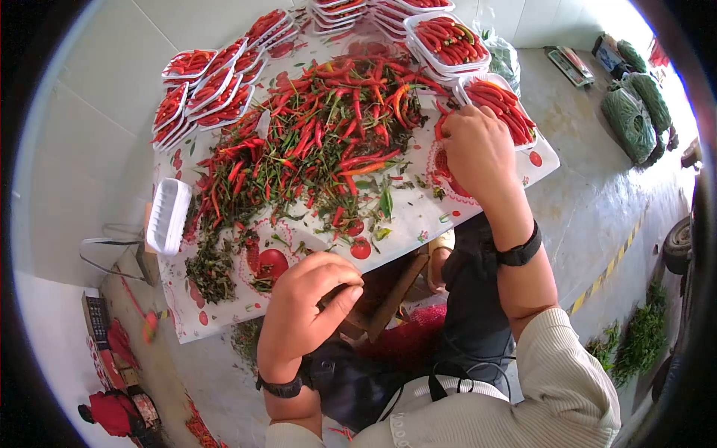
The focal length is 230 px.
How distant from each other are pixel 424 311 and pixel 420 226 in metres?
0.360

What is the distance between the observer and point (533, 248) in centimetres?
20.1

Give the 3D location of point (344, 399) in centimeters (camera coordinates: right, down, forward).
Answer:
(-2.8, 33.5, 34.6)

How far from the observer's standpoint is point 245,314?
0.946 feet

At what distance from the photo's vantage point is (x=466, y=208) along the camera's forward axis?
27.1 centimetres

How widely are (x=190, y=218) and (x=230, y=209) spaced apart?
4.24 inches

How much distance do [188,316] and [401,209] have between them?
0.400 meters

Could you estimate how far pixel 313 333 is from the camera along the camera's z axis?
7.56 inches

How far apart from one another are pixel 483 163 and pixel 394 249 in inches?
5.70

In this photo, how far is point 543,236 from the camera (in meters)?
0.690

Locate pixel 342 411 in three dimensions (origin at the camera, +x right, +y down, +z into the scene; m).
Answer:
(-0.031, 0.361, 0.333)

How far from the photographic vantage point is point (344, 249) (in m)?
0.284

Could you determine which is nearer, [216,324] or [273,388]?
[273,388]

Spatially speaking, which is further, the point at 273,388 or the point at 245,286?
the point at 245,286

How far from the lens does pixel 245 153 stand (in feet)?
0.996

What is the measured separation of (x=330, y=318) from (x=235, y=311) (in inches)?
7.28

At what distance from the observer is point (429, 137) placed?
295mm

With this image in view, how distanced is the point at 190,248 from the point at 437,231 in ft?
1.312

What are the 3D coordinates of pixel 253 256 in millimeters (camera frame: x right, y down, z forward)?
(-150, 45, 301)

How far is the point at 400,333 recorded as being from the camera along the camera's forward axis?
1.639ft
